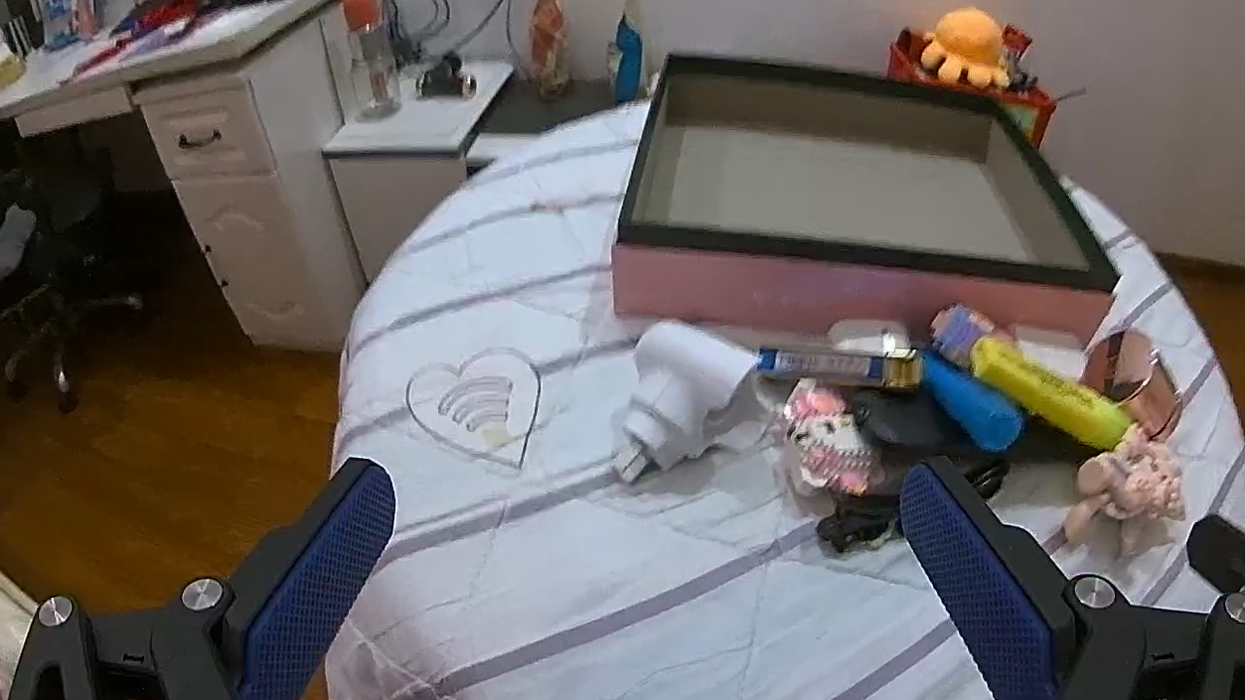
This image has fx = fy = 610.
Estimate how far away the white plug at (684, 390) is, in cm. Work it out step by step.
True size ≈ 5.9 cm
Edges: (662, 467), (702, 331)
Size in the image = √((702 − 662)² + (467 − 331)²) = 142 px
Distance = focal length × true size / size in the image = 610 × 5.9 / 142 = 25.3 cm
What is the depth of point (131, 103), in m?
0.803
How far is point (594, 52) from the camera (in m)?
1.280
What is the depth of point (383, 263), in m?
1.239
